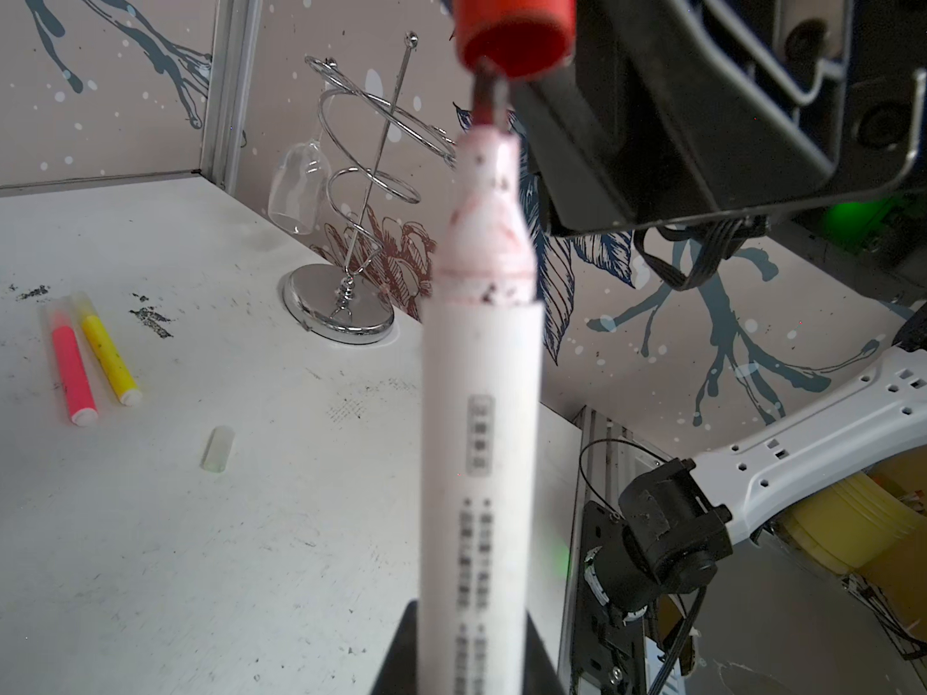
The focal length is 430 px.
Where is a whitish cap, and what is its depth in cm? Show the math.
Pixel: (216, 449)
Edge pixels: (211, 472), (225, 425)
Apparent span = √((225 - 211)² + (472 - 425)²) = 49 px
Real span ≈ 4.1 cm
Depth = focal length × real span / apparent span = 430 × 4.1 / 49 = 36.0 cm
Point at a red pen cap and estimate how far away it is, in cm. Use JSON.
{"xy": [512, 29], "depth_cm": 5.5}
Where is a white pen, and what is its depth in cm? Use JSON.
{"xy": [479, 430], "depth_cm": 5.1}
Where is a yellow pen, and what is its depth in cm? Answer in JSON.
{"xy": [109, 358], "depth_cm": 36.3}
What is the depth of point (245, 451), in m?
0.376
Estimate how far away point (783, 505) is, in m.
0.361
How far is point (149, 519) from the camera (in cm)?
30.4
